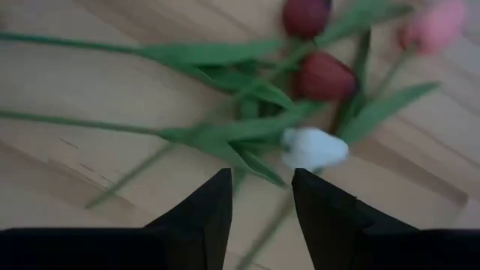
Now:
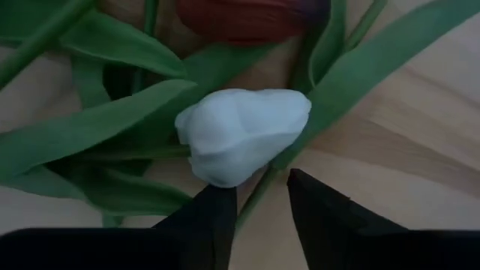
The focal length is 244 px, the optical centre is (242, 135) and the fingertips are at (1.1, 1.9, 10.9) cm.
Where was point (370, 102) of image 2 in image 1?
[378, 130]
